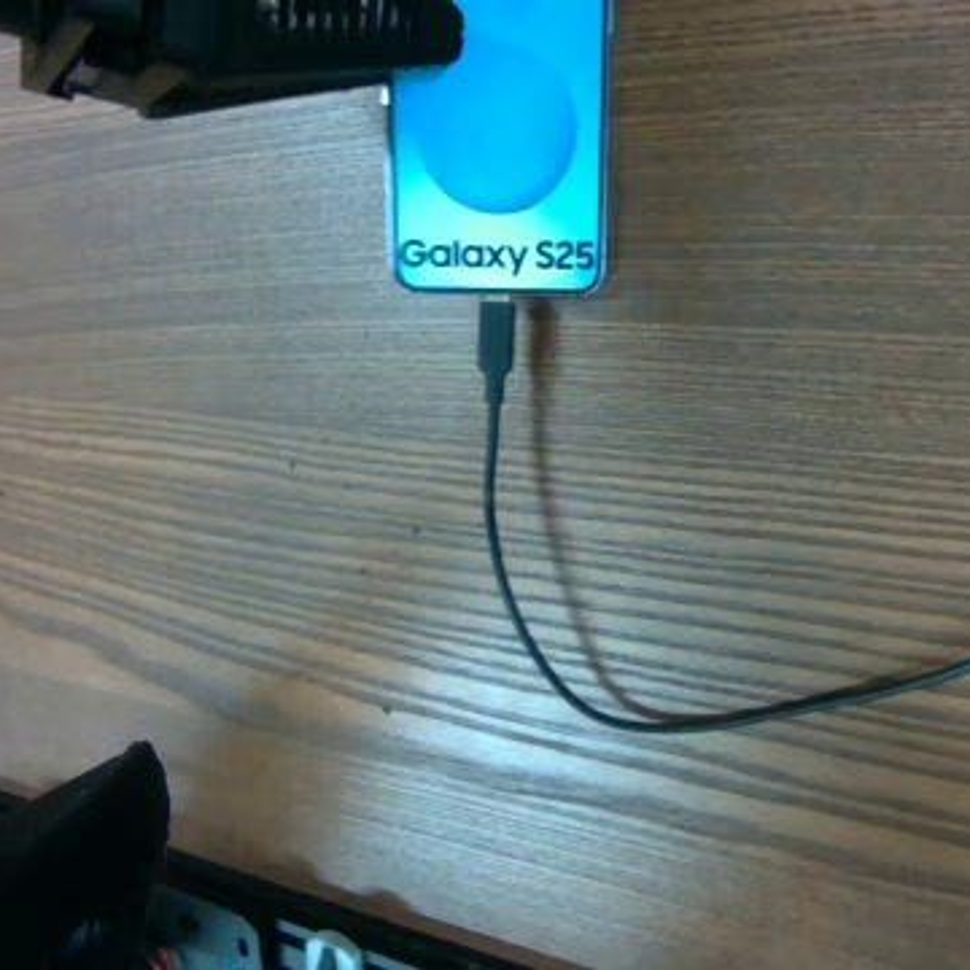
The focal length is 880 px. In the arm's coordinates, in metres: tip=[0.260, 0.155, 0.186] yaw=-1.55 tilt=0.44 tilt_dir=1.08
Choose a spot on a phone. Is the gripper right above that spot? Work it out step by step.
Phone: pixel (499, 136)
Where the gripper would land: (833, 469)
Offset right in the picture ~ -0.103 m
Offset up in the picture ~ 0.100 m
Picture right, in the arm's axes = (cos(yaw), sin(yaw)) = (cos(-1.55), sin(-1.55)) = (0.021, -1.000)
Picture up, in the arm's axes = (-sin(yaw), cos(yaw)) = (1.000, 0.021)
Move = offset right * picture right + offset up * picture up = -0.103 * (0.021, -1.000) + 0.100 * (1.000, 0.021) = (0.098, 0.105) m
New position = tip + move = (0.260, 0.155) + (0.098, 0.105) = (0.358, 0.260) m
Distance to move = sqrt(0.098**2 + 0.105**2) = 0.144 m
Lined up (within 0.02 m)? 0.144 >= 0.02, so no
